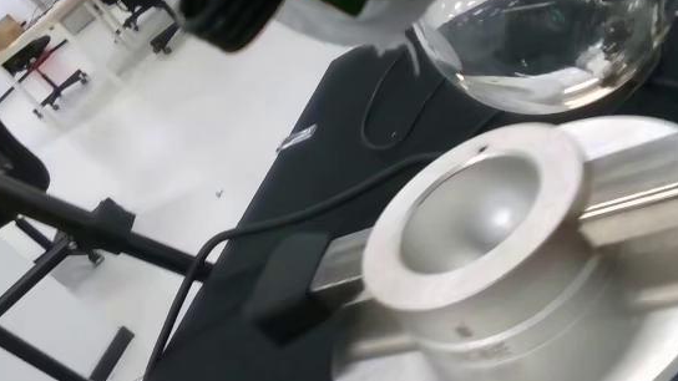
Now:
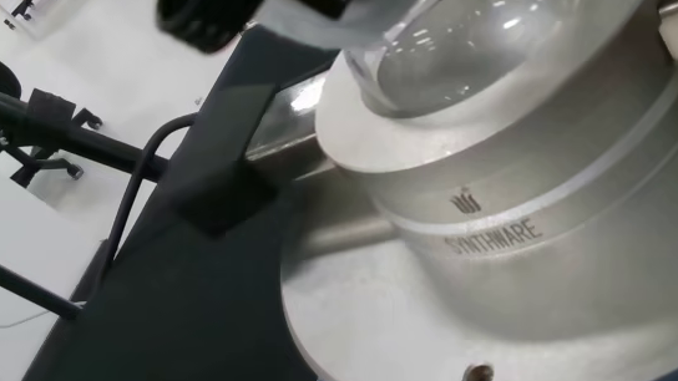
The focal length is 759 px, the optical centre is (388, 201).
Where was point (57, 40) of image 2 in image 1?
[84, 131]
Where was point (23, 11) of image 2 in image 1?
[51, 102]
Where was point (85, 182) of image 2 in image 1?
[105, 269]
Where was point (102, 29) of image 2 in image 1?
[129, 121]
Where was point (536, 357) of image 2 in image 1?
out of view
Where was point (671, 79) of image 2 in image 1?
[589, 258]
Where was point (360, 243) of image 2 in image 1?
[392, 352]
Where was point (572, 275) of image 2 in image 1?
[531, 380]
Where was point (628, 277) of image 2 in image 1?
out of view
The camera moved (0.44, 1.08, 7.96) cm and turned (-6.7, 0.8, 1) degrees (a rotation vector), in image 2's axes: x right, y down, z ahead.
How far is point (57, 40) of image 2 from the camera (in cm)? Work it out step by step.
Match in image 1: (84, 131)
Lens distortion: small
Without the rotation = (84, 131) rotated by (6.7, -0.8, -1) degrees = (64, 45)
Disparity in x = 64 - 57 = 7 px, too small to triangulate
Estimated depth: about 506.3 cm
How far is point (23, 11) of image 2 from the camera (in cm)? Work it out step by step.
Match in image 1: (51, 102)
Lens distortion: small
Without the rotation = (51, 102) rotated by (6.7, -0.8, -1) degrees = (28, 15)
Disparity in x = 28 - 23 = 5 px, too small to triangulate
Estimated depth: about 577.0 cm
